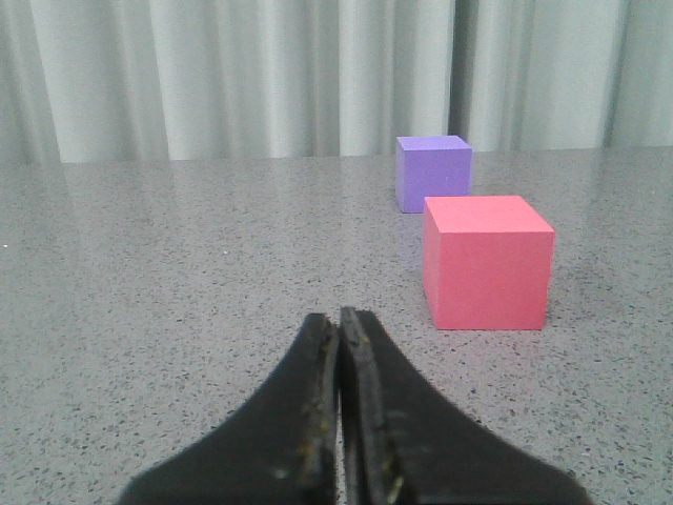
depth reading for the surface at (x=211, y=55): 683mm
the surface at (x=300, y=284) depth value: 353mm
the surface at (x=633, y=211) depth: 470mm
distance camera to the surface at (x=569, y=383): 251mm
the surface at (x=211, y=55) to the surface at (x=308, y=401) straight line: 675mm
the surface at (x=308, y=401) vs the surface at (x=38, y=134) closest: the surface at (x=308, y=401)
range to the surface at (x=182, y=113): 683mm
